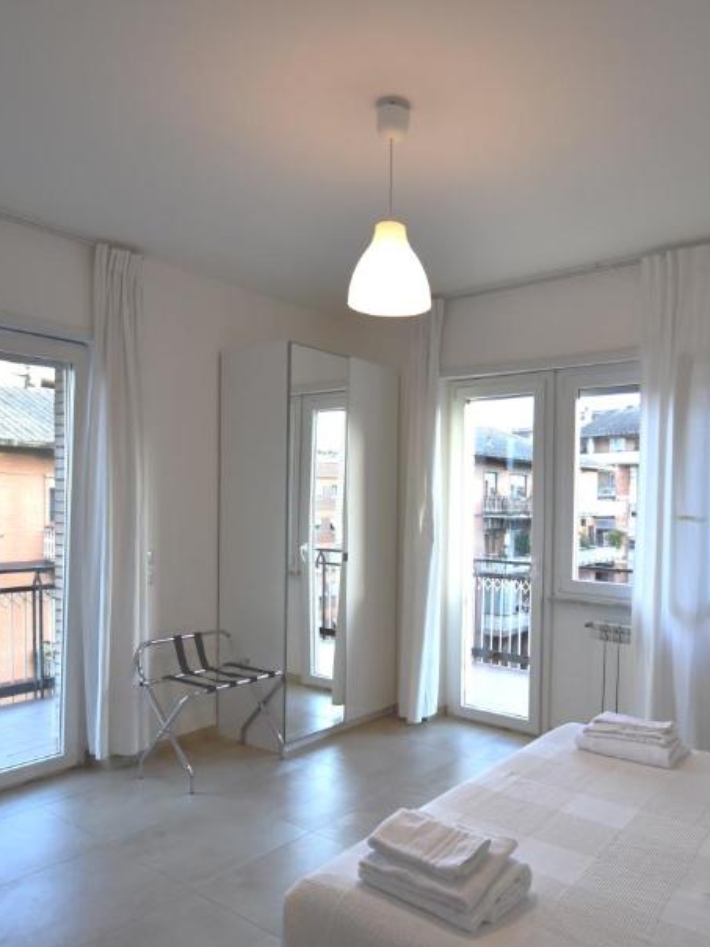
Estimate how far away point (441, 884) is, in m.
1.55
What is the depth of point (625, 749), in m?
2.43
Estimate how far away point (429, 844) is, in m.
1.62
